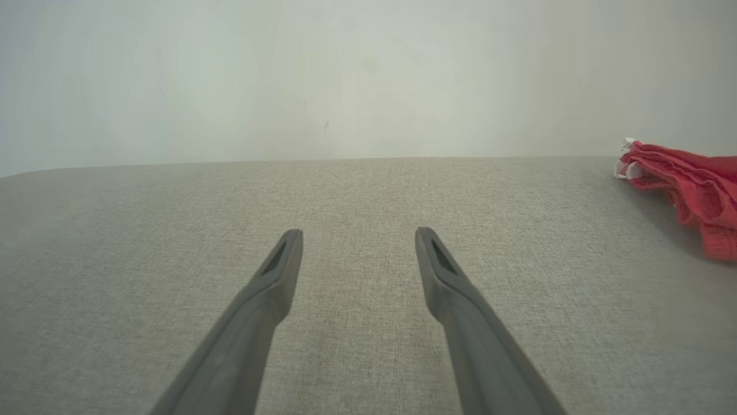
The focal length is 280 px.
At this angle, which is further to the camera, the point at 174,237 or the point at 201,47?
the point at 201,47

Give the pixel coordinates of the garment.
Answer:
[691, 184]

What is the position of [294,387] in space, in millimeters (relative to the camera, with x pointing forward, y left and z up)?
(130, 35, -74)

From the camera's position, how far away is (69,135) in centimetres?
53.9

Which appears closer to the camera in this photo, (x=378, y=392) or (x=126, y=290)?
(x=378, y=392)

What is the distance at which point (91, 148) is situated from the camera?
0.553m

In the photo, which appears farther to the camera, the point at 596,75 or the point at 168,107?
the point at 168,107

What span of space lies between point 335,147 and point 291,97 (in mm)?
109

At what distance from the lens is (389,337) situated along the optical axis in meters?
0.147

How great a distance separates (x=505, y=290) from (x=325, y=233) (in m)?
0.130

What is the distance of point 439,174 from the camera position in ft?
0.988

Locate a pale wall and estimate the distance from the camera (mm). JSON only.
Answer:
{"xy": [368, 75], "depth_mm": 440}

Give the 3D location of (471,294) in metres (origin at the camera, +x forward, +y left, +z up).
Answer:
(0.081, -0.029, -0.019)

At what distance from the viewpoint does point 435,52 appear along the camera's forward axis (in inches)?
16.30

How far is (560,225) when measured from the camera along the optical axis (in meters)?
0.214

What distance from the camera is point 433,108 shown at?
458 millimetres

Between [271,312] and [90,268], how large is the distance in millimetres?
210

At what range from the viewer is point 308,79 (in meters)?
0.450

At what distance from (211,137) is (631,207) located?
61.1 centimetres
